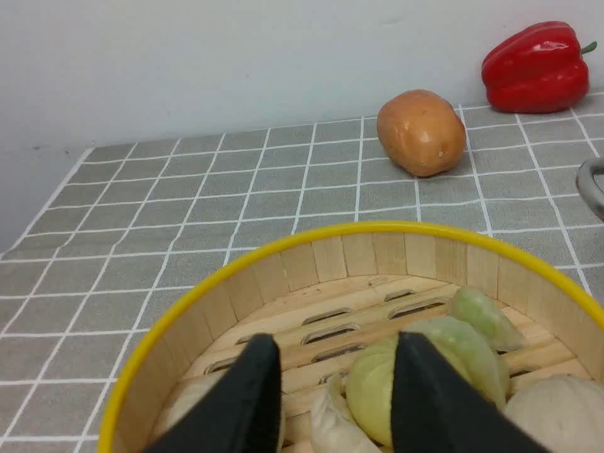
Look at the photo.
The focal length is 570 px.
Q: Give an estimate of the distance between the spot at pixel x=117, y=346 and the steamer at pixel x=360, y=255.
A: 0.160 m.
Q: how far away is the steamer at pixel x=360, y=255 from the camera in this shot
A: 0.352 m.
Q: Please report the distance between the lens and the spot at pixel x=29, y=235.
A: 0.483 m.
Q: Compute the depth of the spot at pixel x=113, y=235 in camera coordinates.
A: 0.461 m.
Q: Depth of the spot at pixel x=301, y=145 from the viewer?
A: 0.541 m.
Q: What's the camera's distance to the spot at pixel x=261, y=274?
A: 0.338 m.
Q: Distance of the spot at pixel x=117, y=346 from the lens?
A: 0.355 m.
